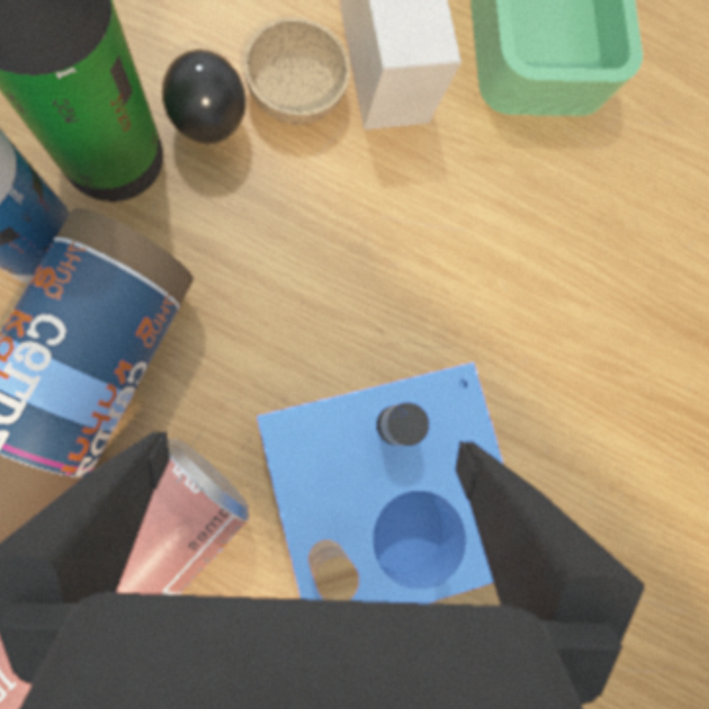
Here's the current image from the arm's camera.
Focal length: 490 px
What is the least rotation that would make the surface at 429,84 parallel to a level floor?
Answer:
90 degrees
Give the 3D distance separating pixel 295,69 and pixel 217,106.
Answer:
2.8 in
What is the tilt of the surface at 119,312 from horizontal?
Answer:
35 degrees
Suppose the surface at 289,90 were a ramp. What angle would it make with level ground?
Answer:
0 degrees
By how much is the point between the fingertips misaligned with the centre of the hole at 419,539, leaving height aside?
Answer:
2.7 in
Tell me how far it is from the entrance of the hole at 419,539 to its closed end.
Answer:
1.2 in
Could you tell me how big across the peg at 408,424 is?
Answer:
0.7 in
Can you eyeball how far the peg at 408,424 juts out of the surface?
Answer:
0.8 in
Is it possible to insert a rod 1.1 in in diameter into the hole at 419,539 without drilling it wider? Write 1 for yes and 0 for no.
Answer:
1
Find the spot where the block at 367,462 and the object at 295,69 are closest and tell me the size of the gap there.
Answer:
5.9 in
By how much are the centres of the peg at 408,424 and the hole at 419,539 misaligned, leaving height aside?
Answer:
2.1 in
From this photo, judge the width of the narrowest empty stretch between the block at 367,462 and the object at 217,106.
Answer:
5.7 in
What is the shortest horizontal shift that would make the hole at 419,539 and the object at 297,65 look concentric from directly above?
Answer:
9.8 in
